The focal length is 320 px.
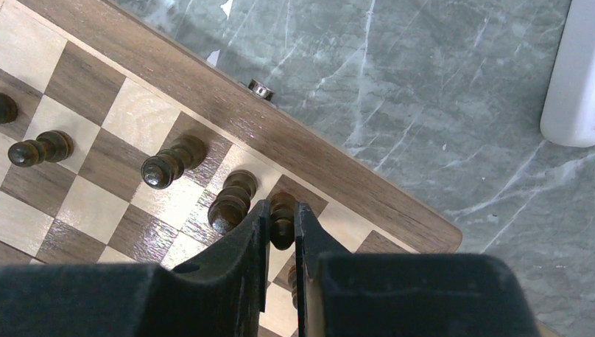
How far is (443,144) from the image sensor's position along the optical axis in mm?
197

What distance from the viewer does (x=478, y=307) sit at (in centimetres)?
3.1

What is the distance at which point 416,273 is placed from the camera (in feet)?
0.108

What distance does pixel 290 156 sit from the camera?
0.171 m

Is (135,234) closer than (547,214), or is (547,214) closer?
(135,234)

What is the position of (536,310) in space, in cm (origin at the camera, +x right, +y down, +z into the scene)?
(17.6, 10.5, 23.2)

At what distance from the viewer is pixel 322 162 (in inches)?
6.78

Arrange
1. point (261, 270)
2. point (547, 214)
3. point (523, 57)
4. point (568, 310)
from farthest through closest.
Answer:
point (568, 310) > point (547, 214) > point (523, 57) > point (261, 270)

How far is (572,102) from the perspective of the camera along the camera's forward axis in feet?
0.561

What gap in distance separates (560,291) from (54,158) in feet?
1.093

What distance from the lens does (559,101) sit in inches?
7.04

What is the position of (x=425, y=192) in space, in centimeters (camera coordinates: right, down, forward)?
(8.3, 1.6, 20.5)

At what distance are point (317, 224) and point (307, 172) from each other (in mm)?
64

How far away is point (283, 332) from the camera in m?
0.199

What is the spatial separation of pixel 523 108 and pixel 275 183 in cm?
15.7

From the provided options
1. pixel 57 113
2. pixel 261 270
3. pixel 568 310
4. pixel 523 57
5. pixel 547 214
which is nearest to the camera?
pixel 261 270

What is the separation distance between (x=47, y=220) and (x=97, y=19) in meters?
0.111

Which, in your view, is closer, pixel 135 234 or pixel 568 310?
pixel 135 234

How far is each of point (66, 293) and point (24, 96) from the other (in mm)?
176

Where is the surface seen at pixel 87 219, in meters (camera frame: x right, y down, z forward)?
(-0.116, 0.028, 0.175)

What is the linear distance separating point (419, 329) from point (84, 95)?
18.2 cm

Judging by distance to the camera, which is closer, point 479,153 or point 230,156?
point 230,156

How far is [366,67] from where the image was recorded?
18.4 centimetres
